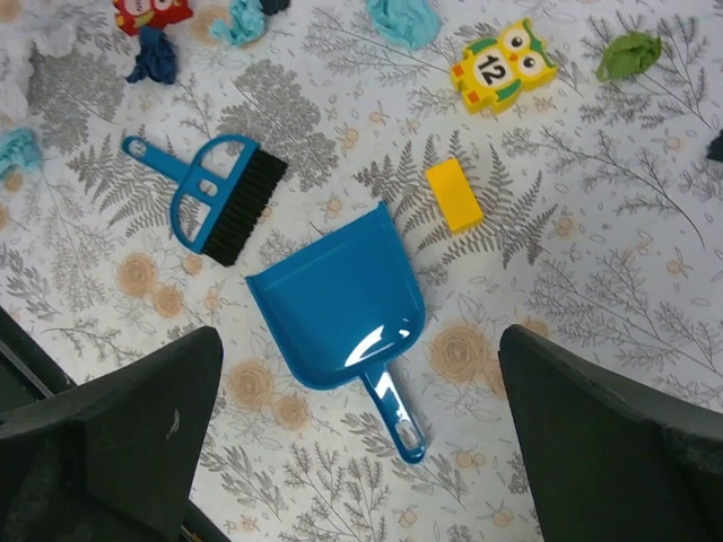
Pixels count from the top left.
If you sort the blue dustpan and the yellow owl toy by negative x ascending, which is at index 0, the blue dustpan or the yellow owl toy?
the yellow owl toy
Along the camera's left-right direction, which way would the yellow owl toy have to move to get farther from the blue dustpan: left or right?
right
